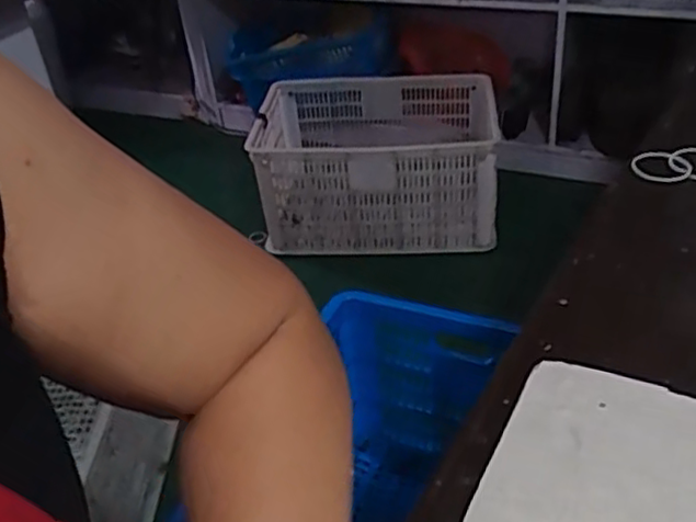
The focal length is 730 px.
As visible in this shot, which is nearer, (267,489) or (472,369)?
(267,489)

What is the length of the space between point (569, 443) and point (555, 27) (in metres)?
1.525

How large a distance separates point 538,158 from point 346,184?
548 mm

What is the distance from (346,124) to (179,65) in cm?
58.7

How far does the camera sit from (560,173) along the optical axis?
6.076 feet

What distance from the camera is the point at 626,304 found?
47.1 cm

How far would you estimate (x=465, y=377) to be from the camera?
1148mm

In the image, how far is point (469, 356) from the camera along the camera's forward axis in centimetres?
112.5

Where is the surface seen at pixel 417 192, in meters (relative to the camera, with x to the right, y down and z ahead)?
(0.160, -0.159, 1.679)

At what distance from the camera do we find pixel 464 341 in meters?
1.119

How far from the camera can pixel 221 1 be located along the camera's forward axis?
6.551ft

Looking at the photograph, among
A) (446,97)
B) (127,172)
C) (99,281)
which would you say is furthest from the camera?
(446,97)

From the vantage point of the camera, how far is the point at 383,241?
1.714m

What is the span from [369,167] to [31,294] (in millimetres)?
1445

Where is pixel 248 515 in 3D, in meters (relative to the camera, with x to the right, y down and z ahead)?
(-0.039, 0.101, 0.287)

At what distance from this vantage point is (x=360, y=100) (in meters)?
1.852

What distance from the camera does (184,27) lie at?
210.4 cm

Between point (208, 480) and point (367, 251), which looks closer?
point (208, 480)

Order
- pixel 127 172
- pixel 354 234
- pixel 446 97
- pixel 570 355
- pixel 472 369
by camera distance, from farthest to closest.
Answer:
1. pixel 446 97
2. pixel 354 234
3. pixel 472 369
4. pixel 570 355
5. pixel 127 172

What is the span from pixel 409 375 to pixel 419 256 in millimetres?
563

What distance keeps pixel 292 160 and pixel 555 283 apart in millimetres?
1161

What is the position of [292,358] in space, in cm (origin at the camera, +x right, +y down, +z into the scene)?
(-2.5, 4.3, 32.6)

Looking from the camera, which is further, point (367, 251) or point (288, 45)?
point (288, 45)
